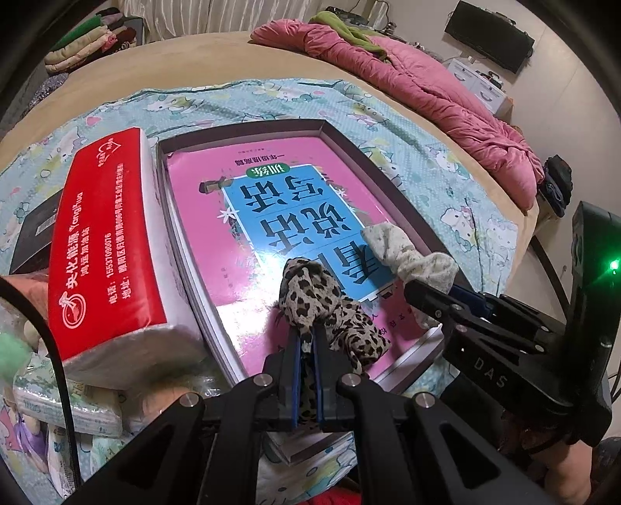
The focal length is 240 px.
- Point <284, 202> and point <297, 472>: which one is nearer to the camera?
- point <297, 472>
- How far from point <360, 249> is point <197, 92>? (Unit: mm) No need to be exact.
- 431 mm
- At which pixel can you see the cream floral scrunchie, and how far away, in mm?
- <403, 248>, 183 mm
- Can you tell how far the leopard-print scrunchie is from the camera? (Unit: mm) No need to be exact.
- 121 mm
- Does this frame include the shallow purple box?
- yes
